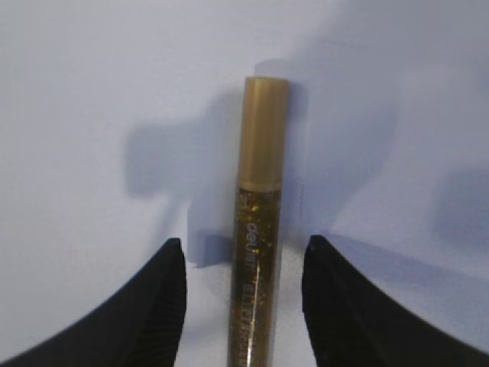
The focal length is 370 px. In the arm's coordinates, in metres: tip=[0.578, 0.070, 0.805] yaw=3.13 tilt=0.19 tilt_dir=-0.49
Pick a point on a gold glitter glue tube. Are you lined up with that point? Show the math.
Gold glitter glue tube: pixel (258, 193)
Where the gripper would land: (242, 247)
Offset right in the image ≈ 0.006 m
Offset up in the image ≈ 0.022 m
Image right, in the arm's axes = (cos(yaw), sin(yaw)) = (cos(3.13), sin(3.13)) = (-1.000, 0.012)
Image up, in the arm's axes = (-sin(yaw), cos(yaw)) = (-0.012, -1.000)
Move = offset right × image right + offset up × image up = 0.006 × (-1.000, 0.012) + 0.022 × (-0.012, -1.000) = (-0.006, -0.022) m
New position = tip + move = (0.578, 0.070) + (-0.006, -0.022) = (0.572, 0.048) m
Length of the move = √((-0.006)² + (-0.022)²) = 0.023 m
Lined up (within 0.02 m)? 0.023 ≥ 0.02, so no
